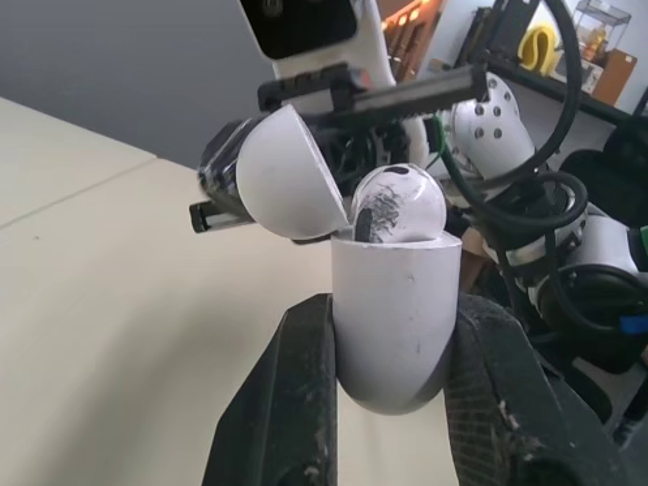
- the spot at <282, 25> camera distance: 18 cm
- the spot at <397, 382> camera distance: 8 cm
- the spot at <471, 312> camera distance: 8 cm
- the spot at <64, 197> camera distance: 45 cm
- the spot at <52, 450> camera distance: 21 cm
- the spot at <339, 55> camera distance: 19 cm
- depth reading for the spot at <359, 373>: 8 cm
